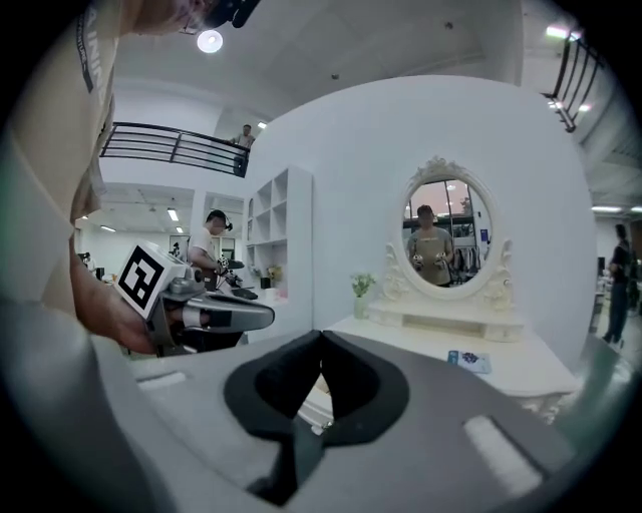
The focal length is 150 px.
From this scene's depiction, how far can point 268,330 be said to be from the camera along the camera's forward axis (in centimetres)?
104.1

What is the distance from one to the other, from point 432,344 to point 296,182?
1.410 metres

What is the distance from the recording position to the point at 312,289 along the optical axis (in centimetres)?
134.1

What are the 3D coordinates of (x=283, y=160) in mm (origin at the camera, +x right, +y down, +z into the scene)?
(-480, -1229, 1742)

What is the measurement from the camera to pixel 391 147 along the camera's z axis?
2.665ft

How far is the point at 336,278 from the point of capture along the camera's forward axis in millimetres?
1150

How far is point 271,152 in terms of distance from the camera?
201.4 cm

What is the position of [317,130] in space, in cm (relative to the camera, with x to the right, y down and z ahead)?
(-3.2, -129.7, 130.8)

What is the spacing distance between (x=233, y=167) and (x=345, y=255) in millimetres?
3545

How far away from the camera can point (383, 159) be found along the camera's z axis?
0.858 m

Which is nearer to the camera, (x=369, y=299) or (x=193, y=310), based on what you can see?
(x=193, y=310)

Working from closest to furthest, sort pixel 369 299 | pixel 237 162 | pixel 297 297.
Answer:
1. pixel 369 299
2. pixel 297 297
3. pixel 237 162

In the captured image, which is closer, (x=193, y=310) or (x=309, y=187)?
(x=193, y=310)

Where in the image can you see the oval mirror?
[448, 233]

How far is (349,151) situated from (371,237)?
721 millimetres

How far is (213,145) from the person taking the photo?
2580 mm

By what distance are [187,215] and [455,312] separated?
457.0cm

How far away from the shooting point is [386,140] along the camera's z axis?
2.720 ft
